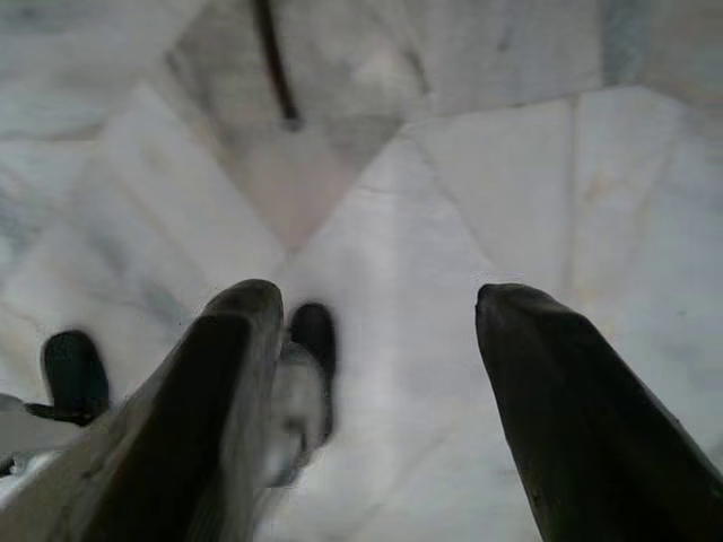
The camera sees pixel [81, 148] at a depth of 25.1 inches.
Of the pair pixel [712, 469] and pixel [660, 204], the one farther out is pixel [660, 204].
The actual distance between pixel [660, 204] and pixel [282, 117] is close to 21.9 inches.
